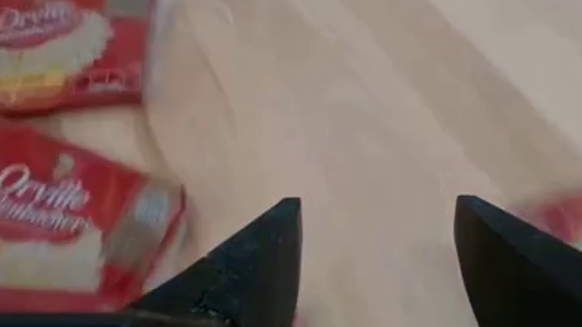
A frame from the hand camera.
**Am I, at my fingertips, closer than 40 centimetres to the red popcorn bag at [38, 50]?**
yes

